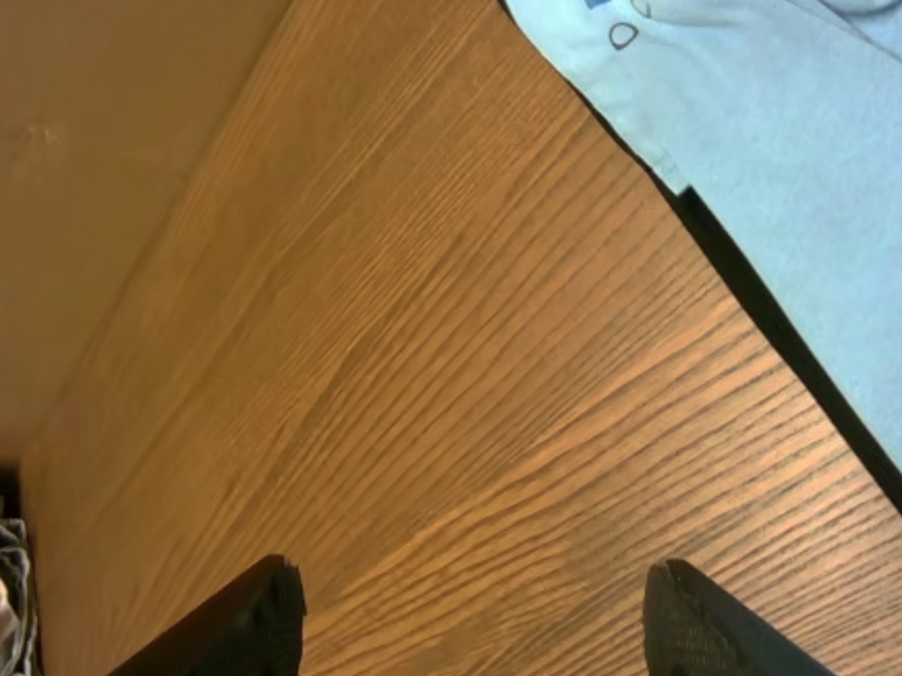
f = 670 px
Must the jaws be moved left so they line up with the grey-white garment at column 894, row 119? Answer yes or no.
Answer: no
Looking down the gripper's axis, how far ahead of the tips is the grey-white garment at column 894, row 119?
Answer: 0.159 m
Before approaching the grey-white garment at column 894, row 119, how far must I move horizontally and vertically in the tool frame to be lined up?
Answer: 0.138 m to the right, then 0.048 m up
